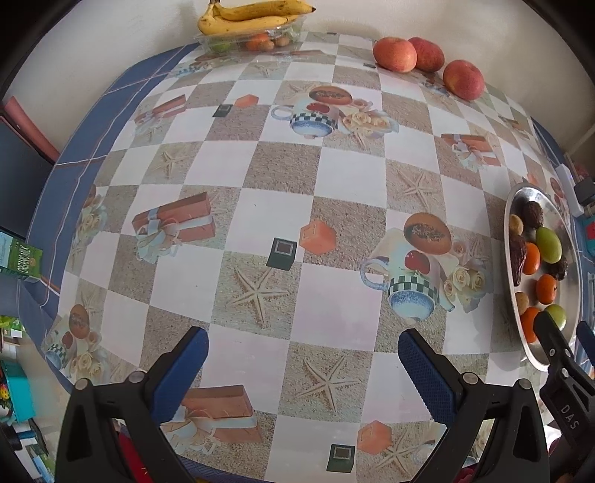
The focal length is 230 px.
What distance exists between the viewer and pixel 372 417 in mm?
150

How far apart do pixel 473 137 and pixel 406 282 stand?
248mm

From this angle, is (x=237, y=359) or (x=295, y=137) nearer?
(x=237, y=359)

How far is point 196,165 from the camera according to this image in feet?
0.690

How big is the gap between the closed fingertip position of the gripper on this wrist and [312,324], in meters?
0.045

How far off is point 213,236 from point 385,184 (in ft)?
0.547

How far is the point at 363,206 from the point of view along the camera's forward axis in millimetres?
196

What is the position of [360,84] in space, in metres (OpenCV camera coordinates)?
(0.082, -0.244, 0.236)

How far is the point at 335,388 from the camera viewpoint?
158 millimetres

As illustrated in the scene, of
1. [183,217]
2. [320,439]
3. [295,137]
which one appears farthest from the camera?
[295,137]

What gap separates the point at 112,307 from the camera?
0.570 feet

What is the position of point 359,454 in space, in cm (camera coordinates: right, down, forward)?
(5.0, 16.5, 13.9)

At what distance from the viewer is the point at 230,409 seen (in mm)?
152

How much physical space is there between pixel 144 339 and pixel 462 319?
0.297m

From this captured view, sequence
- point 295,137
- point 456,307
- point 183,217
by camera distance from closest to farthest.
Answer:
point 456,307 → point 183,217 → point 295,137

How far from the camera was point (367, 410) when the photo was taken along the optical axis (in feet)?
0.499

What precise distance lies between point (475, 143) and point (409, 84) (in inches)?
5.20

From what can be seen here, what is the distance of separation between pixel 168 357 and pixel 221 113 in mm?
274

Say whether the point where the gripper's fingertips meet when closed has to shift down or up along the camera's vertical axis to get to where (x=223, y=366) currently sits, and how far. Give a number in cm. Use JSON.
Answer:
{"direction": "down", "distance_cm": 5.0}

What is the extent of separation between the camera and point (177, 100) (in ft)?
0.788

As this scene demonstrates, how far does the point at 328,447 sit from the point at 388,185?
24.4 centimetres

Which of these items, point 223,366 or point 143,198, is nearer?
point 223,366

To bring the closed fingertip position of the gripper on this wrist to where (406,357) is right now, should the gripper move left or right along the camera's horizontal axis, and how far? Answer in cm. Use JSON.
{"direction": "right", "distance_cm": 5.1}

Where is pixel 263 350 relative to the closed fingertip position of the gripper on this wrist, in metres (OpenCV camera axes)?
(-0.029, 0.035, 0.037)

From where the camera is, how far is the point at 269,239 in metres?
0.189

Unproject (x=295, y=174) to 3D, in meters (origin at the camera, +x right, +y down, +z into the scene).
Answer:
(-0.005, -0.082, 0.204)

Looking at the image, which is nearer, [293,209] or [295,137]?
[293,209]
